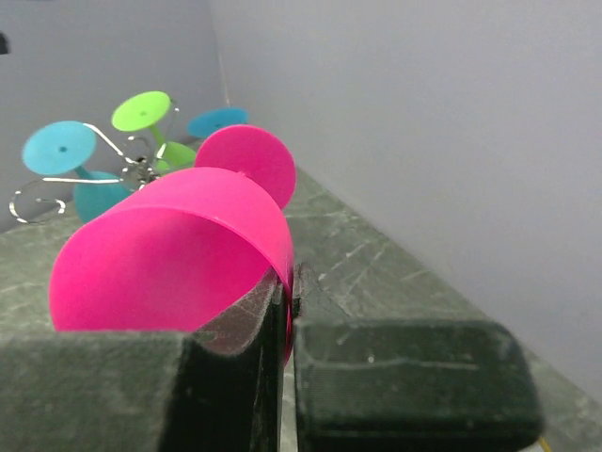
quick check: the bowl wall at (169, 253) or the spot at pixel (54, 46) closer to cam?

The bowl wall at (169, 253).

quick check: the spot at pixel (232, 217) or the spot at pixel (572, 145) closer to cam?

The spot at pixel (232, 217).

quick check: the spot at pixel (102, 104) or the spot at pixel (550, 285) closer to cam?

The spot at pixel (550, 285).

